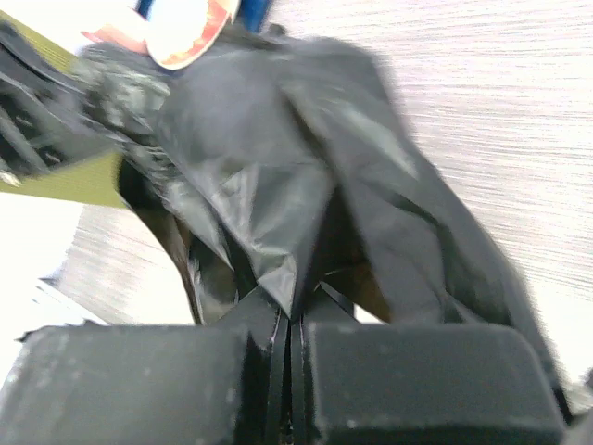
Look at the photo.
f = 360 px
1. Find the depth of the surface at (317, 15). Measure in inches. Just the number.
21.1
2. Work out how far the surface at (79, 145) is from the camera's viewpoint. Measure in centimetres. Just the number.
26.9
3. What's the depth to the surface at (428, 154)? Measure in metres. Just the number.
0.423
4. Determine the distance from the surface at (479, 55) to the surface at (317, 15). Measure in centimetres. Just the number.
24.8
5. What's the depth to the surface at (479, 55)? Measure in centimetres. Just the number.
41.3
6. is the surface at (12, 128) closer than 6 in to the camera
No
